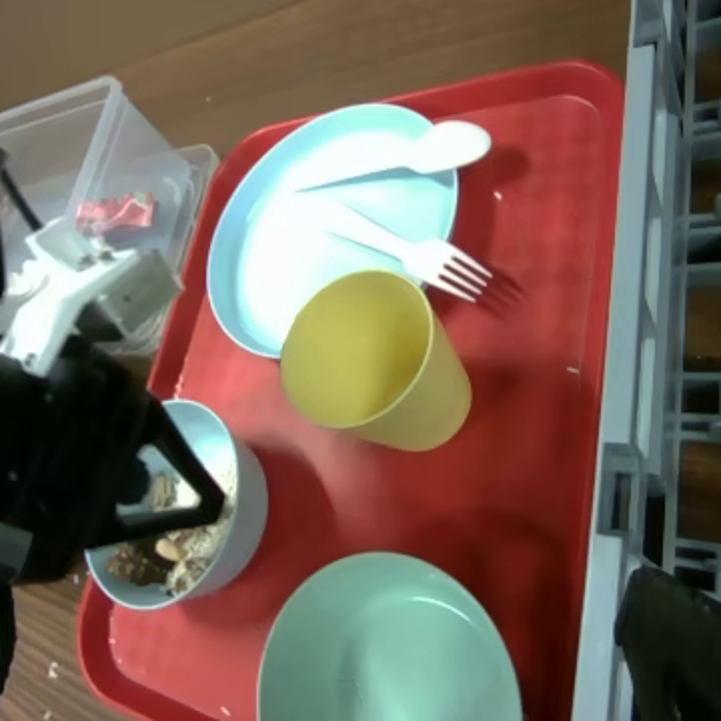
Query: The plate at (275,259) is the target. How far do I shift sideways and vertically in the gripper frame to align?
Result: left by 3.1 cm, down by 5.4 cm
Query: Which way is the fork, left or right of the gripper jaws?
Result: right
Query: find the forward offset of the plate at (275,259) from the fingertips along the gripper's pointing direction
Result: 36.9 cm
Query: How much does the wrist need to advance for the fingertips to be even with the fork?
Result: 27.2 cm
